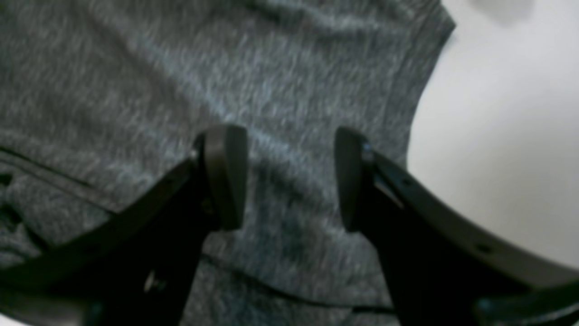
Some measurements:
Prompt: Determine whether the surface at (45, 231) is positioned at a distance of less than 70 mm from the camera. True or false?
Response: False

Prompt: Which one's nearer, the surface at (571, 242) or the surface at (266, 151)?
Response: The surface at (266, 151)

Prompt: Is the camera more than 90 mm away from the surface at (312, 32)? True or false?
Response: True

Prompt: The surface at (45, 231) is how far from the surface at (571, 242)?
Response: ~292 mm

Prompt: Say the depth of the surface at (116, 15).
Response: ~146 mm

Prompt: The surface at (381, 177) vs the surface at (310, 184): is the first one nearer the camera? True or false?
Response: True

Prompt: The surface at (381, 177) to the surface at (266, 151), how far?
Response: ~65 mm

